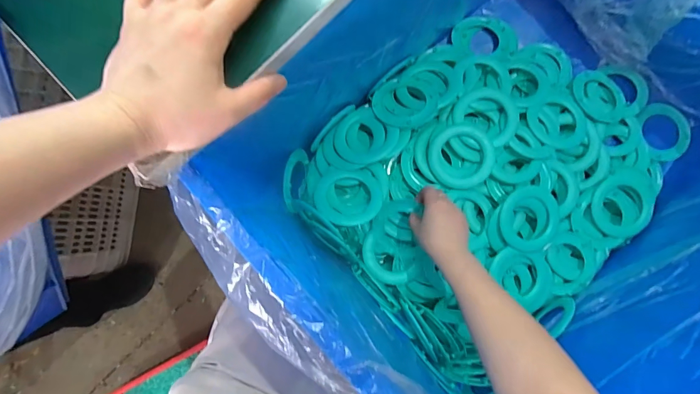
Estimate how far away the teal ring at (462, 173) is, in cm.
60.6
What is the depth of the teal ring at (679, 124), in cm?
66.8
